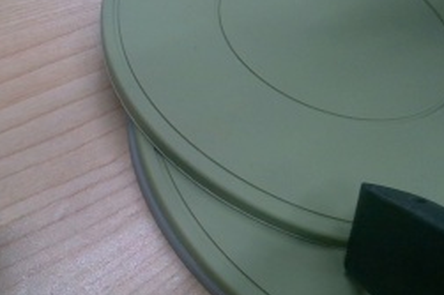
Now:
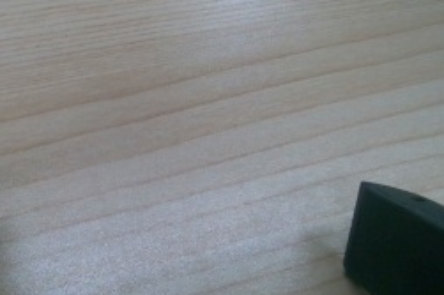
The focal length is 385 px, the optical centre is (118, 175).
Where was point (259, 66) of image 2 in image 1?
out of view
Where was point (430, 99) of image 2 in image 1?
[48, 108]
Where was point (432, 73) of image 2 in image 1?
[54, 83]
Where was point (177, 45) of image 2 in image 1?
out of view
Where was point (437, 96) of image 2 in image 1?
[55, 104]
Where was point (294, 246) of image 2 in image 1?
out of view
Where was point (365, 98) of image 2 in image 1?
out of view
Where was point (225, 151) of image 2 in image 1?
out of view
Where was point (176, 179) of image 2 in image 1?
out of view
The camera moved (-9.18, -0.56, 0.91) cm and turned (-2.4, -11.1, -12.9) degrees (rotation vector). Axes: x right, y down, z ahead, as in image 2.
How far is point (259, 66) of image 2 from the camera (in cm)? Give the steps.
Match in image 1: out of view, so can't triangulate
Estimated depth: about 12.7 cm
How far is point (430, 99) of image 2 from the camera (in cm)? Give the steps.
Match in image 1: (48, 108)
Lens distortion: small
Without the rotation = (48, 108) rotated by (2.4, 11.1, 12.9) degrees = (141, 87)
Disparity in x = 141 - 430 = -289 px
Pixels from centre = 141 - 118 = 23 px
Depth = (focal length * move right - pixels from centre * move ahead) / disparity = (385 * (-9.18) - 23 * 0.91) / (-289) = (-3534.3 - 20.93) / (-289) = -3555.23 / (-289) = 12.3 cm
